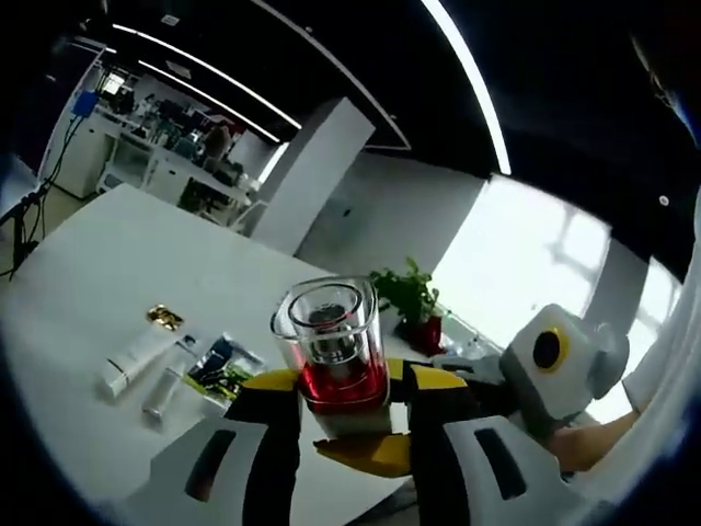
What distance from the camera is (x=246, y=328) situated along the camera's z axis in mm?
478

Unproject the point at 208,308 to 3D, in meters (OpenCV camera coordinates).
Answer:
(-0.329, 0.101, 0.441)

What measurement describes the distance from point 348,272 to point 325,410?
131.08 inches

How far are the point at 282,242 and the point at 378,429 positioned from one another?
3.189 m

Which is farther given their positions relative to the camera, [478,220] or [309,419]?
[478,220]

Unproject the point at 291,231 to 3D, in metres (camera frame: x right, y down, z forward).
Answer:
(-0.873, -0.434, 3.107)

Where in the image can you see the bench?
(99, 285)

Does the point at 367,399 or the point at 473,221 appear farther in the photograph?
the point at 473,221

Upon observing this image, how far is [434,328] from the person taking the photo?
3.560 ft

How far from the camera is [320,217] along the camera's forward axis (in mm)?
4150

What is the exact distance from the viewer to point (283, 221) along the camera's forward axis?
116.07 inches

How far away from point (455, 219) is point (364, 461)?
2.937 m

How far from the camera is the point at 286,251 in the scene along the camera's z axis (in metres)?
3.196

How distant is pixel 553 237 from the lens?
6.031 ft

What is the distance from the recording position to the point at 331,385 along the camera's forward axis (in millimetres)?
84

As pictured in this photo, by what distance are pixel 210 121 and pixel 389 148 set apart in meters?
3.660

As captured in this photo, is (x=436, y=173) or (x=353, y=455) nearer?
(x=353, y=455)

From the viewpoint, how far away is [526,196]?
2.153 m

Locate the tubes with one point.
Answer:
(140, 359)
